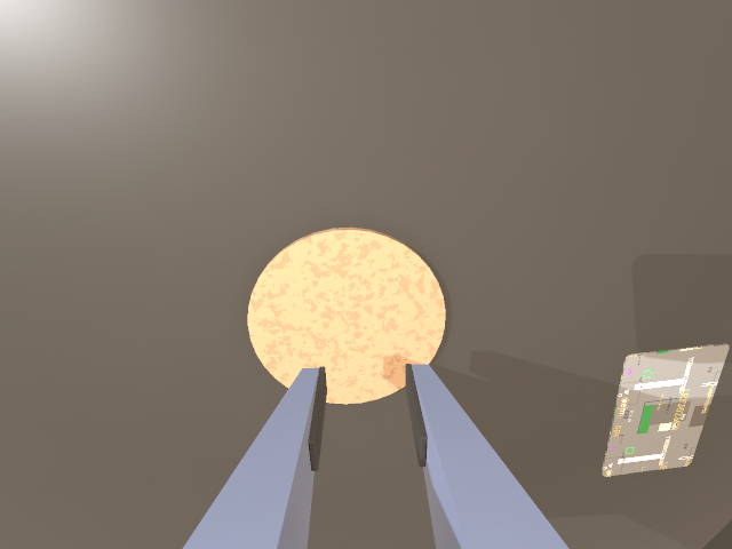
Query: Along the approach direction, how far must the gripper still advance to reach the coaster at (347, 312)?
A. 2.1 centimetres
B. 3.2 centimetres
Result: B
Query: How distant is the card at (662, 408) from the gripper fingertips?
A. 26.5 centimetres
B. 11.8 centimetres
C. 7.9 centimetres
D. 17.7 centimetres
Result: D
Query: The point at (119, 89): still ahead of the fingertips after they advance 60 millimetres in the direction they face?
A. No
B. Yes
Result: A
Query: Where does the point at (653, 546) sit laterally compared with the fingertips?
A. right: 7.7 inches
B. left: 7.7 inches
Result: A
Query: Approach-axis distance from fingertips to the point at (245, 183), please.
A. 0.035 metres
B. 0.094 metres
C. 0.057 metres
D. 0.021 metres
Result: A
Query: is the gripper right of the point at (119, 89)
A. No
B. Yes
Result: B
